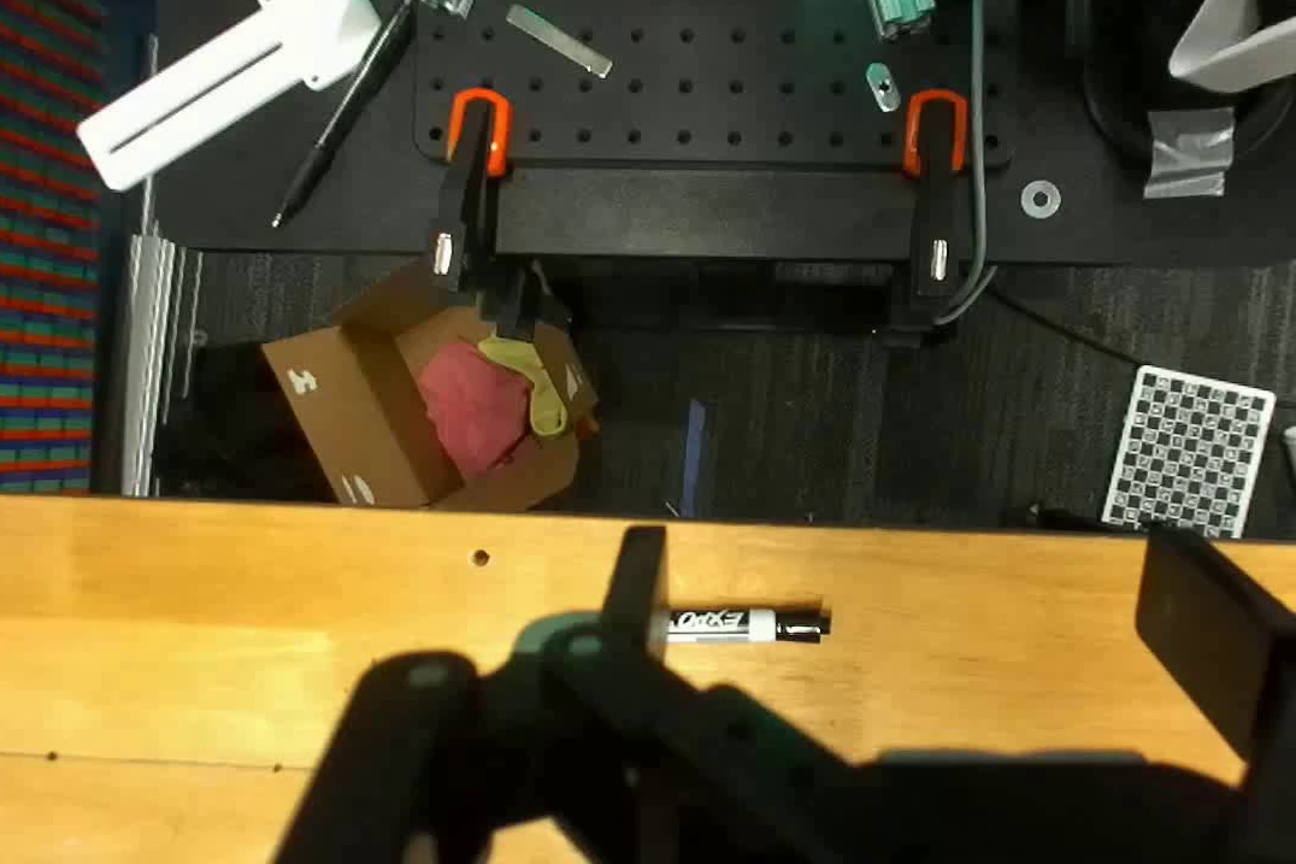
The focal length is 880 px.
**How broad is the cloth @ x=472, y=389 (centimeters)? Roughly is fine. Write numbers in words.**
thirteen centimetres

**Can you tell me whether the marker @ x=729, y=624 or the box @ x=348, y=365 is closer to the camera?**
the marker

